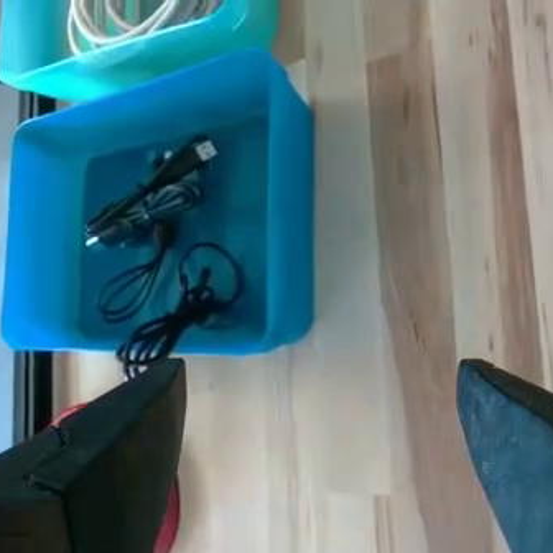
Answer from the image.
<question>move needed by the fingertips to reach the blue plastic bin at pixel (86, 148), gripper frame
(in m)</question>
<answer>left 0.179 metres, up 0.022 metres and forward 0.391 metres</answer>
